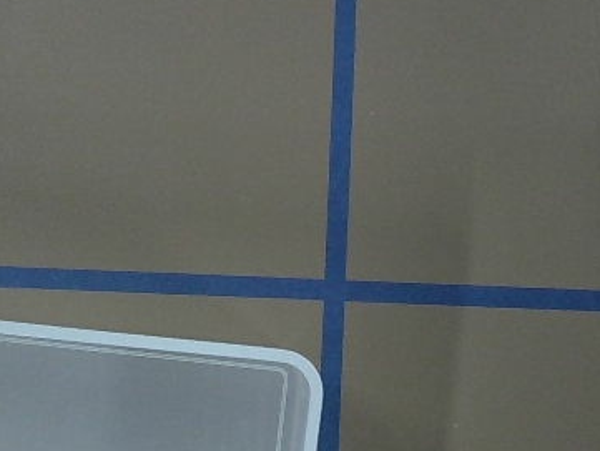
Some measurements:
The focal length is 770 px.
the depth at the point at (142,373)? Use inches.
14.2

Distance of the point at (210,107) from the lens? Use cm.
37.1

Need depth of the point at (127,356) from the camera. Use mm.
362

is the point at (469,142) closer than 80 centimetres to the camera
Yes

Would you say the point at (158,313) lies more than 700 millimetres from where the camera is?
No

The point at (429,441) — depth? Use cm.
35.4

